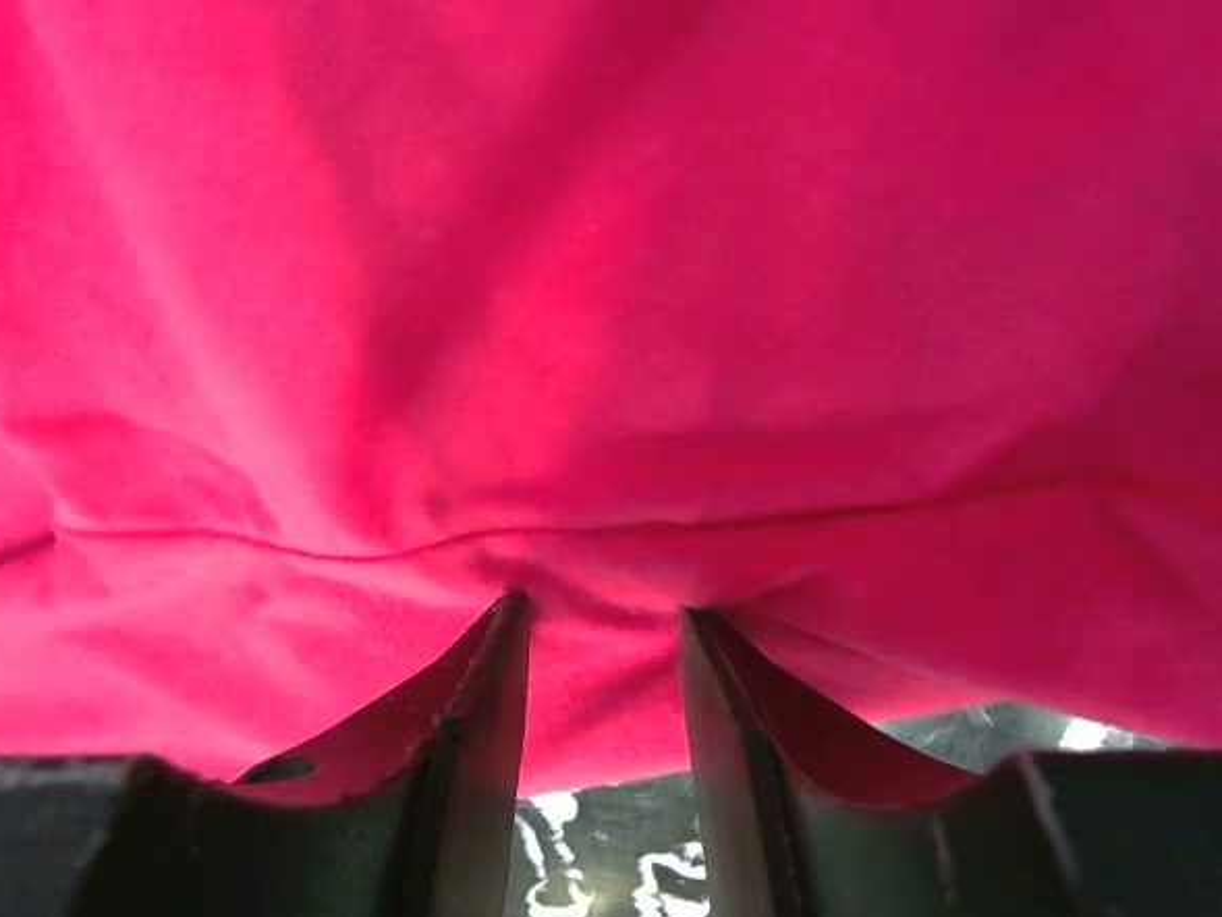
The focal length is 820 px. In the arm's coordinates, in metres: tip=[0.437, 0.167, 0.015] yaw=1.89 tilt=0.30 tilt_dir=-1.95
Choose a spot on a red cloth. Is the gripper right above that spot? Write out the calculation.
Red cloth: pixel (839, 322)
Going straight down, the gripper lands at: (600, 612)
Gap right in the image ≈ 0.033 m
Gap up in the image ≈ 0.060 m
Image right, in the arm's axes = (cos(yaw), sin(yaw)) = (cos(1.89), sin(1.89)) = (-0.314, 0.949)
Image up, in the arm's axes = (-sin(yaw), cos(yaw)) = (-0.949, -0.314)
Move = gap right × image right + gap up × image up = 0.033 × (-0.314, 0.949) + 0.060 × (-0.949, -0.314) = (-0.067, 0.012) m
New position = tip + move = (0.437, 0.167) + (-0.067, 0.012) = (0.370, 0.179) m
Distance to move = √((-0.067)² + 0.012²) = 0.068 m
Lined up (within 0.02 m)? 0.068 ≥ 0.02, so no
